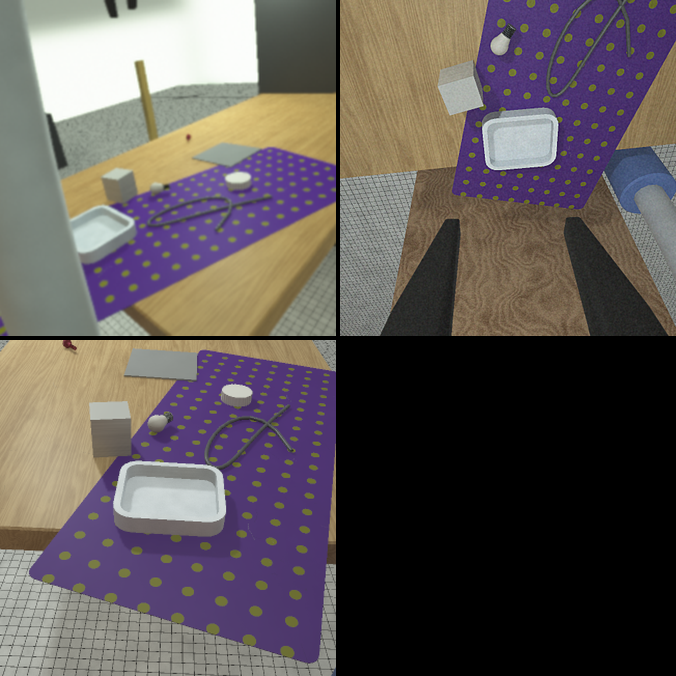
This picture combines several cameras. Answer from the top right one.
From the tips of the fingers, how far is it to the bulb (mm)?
269
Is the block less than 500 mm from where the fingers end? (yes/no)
yes
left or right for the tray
right
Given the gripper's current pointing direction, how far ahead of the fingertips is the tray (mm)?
292
